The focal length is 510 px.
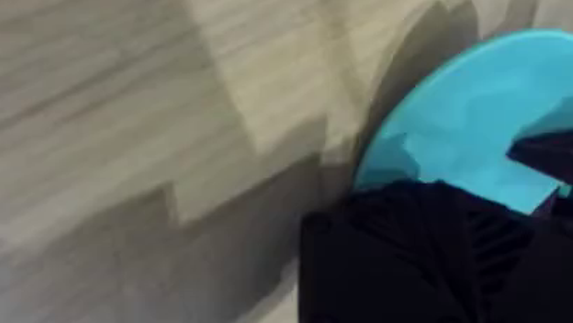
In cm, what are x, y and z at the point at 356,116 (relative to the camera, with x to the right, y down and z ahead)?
(2.4, -1.5, 17.3)

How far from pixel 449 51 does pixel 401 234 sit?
0.323 feet

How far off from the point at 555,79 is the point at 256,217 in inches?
5.05

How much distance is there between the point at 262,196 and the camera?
0.483ft

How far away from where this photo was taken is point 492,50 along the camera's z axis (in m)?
0.194

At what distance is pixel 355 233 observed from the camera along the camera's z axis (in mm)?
152

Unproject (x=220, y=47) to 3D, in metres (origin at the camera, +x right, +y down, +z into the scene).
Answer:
(-0.014, -0.025, 0.111)

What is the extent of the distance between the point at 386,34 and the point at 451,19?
0.052 metres

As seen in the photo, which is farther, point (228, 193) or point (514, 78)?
point (514, 78)

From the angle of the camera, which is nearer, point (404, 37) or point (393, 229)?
point (393, 229)

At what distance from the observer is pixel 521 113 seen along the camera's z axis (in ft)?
0.672

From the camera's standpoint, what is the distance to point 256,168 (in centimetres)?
14.0

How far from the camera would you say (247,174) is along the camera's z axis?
0.450 ft

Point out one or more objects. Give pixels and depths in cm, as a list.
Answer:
- plate (482, 114): 20.4 cm

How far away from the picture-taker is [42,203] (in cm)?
9.2

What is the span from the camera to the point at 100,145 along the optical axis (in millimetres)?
97

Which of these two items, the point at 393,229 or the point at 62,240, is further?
the point at 393,229

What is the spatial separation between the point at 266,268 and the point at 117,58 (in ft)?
0.311
